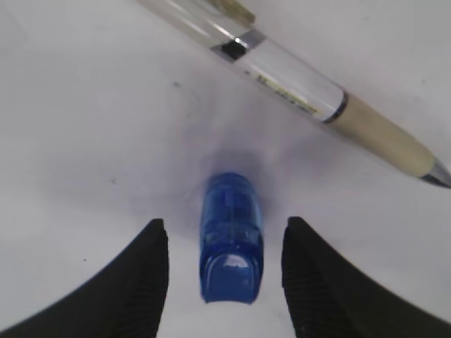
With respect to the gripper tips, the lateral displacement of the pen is 1.0 in to the right.
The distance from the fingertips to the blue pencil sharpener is 0.9 in.
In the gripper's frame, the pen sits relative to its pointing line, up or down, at 1.8 in up.
